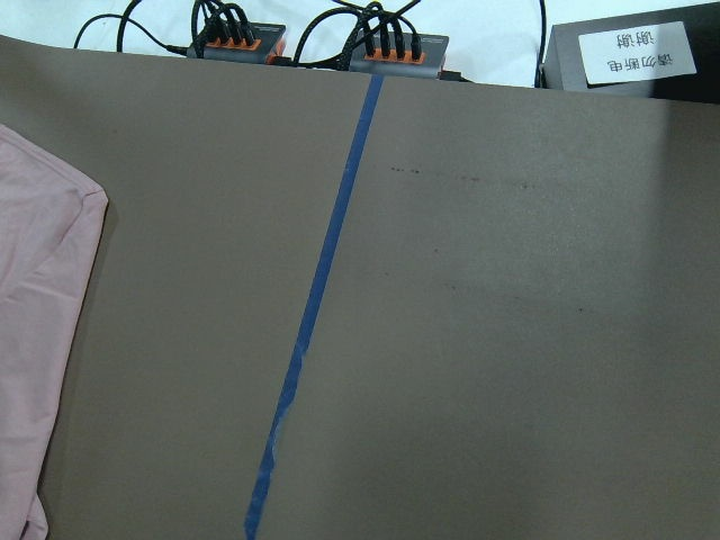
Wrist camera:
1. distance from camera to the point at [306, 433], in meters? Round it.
From the lens, the point at [306, 433] is about 0.34 meters away.
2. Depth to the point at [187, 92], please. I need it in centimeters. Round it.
In camera coordinates, the point at [187, 92] has a depth of 44 centimeters.
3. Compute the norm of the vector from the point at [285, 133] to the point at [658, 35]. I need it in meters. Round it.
Measured in 3D, the distance from the point at [285, 133] to the point at [658, 35] is 0.31 meters.
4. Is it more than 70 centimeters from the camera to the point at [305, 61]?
No
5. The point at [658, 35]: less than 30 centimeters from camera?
No
